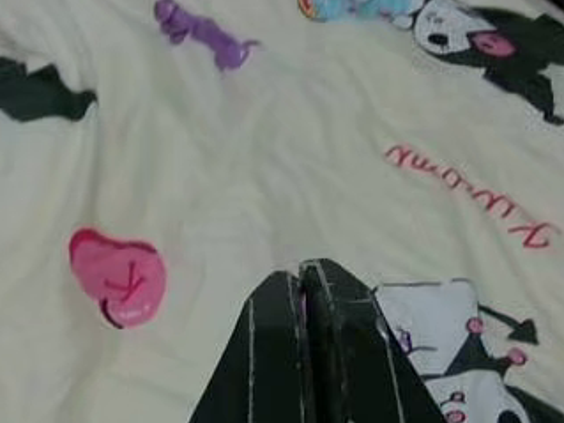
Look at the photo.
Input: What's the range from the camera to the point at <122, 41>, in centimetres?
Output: about 62.2 cm
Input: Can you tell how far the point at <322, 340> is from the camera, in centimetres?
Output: about 8.6 cm
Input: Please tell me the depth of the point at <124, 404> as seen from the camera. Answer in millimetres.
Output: about 379 mm
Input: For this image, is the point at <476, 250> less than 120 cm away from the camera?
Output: yes
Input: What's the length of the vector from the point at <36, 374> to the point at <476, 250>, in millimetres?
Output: about 308 mm
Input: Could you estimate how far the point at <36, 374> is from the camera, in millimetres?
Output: about 377 mm
